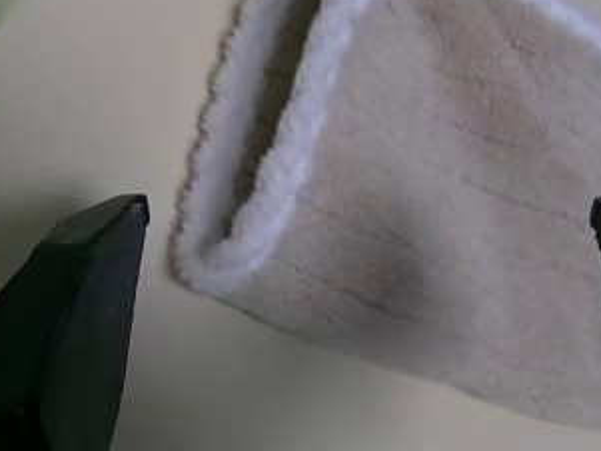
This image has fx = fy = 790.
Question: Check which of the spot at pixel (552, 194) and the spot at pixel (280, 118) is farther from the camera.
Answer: the spot at pixel (552, 194)

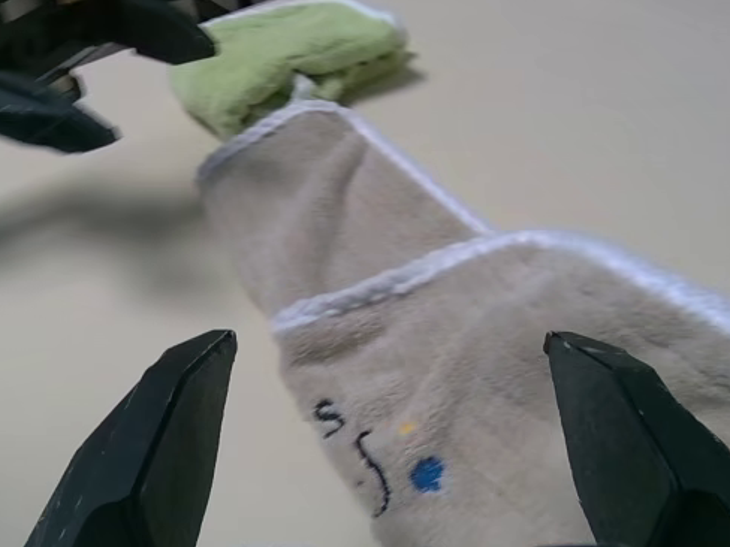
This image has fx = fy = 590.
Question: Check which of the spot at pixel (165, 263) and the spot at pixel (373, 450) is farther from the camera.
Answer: the spot at pixel (165, 263)

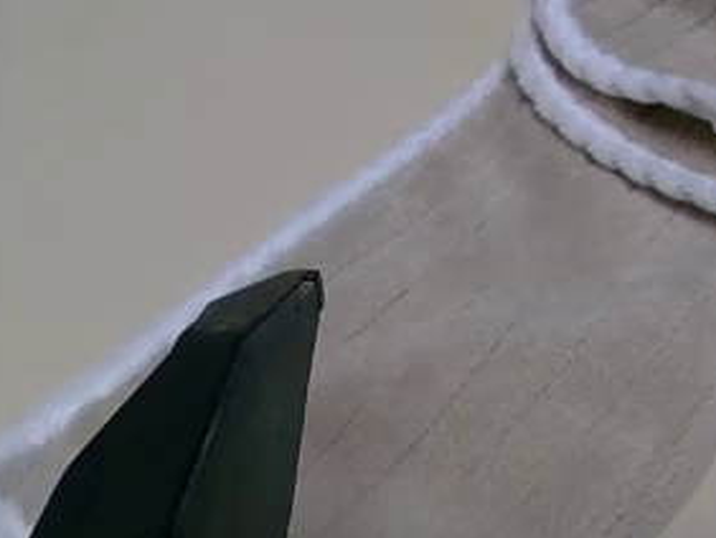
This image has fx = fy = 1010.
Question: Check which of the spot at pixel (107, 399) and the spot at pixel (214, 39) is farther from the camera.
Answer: the spot at pixel (214, 39)

